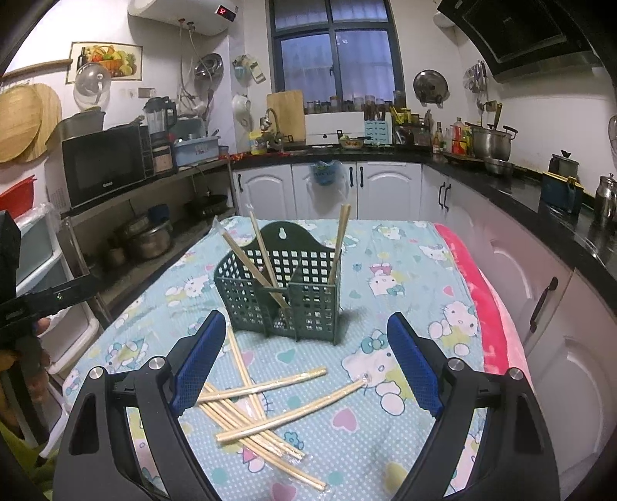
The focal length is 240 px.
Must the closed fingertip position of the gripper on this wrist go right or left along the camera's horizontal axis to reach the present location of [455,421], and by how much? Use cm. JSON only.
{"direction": "right", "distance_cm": 4.0}

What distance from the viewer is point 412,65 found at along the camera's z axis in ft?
4.298

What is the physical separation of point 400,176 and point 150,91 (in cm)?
171.8

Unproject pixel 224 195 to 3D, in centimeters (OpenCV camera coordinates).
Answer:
(-58.0, -41.2, 156.6)

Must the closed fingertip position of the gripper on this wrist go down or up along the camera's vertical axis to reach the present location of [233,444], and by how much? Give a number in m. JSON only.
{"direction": "down", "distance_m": 0.180}

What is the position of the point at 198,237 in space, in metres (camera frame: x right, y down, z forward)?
(-0.600, -0.087, 1.223)

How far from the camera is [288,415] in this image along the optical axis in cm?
22.4

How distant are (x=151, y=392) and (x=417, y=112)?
6.814 feet

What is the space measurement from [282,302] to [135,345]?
0.297 m

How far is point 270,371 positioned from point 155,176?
104.9cm

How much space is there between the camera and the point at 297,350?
0.324 m

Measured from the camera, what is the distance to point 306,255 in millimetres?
360

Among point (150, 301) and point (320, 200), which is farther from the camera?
point (320, 200)

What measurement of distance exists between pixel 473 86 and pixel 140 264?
240.0cm

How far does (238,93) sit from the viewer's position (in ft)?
5.193

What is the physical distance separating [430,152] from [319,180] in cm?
93.3

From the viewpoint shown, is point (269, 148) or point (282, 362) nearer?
point (282, 362)

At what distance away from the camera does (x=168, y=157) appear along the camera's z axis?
0.953 meters

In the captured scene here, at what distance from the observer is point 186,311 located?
1.359 feet

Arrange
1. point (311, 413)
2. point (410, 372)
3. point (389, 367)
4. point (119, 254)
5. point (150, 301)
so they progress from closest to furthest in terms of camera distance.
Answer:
point (410, 372) → point (311, 413) → point (389, 367) → point (150, 301) → point (119, 254)

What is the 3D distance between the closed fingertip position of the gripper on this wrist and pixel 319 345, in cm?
22.5

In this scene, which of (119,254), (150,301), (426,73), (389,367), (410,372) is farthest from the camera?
(426,73)

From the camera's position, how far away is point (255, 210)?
1624 millimetres

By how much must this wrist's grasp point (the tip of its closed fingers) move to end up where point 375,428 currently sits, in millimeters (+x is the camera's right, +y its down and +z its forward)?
(76, 159, 74)

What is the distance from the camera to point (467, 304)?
13.63 inches

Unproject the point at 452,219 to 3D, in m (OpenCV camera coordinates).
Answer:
(0.601, -0.139, 0.836)

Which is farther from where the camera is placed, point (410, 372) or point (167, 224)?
point (167, 224)
